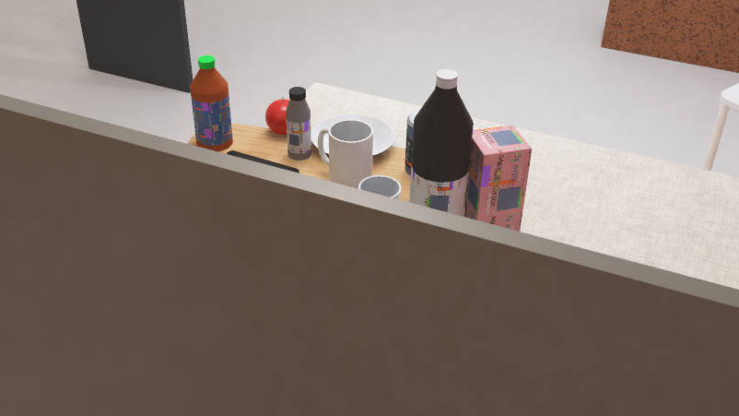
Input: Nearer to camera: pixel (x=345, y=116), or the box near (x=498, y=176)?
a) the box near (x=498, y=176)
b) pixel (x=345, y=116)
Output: a)
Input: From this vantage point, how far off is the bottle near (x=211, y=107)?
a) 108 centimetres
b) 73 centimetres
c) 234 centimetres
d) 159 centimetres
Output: d)
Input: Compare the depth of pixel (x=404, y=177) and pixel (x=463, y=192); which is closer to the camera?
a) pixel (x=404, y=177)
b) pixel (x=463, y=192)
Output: b)
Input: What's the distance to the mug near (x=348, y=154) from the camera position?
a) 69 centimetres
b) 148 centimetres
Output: b)
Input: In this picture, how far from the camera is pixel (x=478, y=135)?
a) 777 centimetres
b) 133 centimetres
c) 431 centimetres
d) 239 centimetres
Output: b)
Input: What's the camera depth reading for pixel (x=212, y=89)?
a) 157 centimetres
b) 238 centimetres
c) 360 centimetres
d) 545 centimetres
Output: a)
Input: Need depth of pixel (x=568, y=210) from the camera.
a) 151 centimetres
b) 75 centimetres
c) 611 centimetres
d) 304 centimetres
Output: a)
